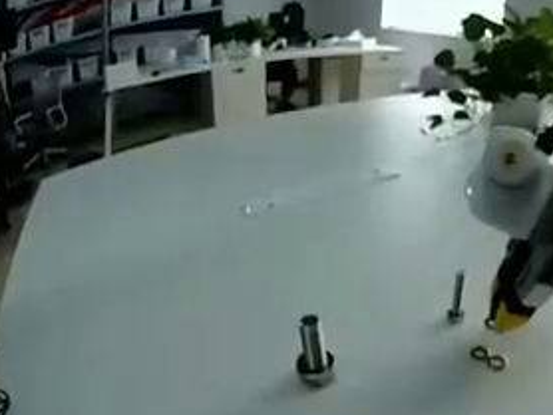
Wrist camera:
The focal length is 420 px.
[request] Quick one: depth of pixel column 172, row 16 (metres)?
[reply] Close to 5.164 m.
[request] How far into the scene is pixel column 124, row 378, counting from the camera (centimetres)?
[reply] 39.2 cm from the camera.
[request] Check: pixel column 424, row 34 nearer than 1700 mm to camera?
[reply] No.
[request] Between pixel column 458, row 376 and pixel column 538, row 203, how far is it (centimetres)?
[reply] Straight line: 17.6 cm.
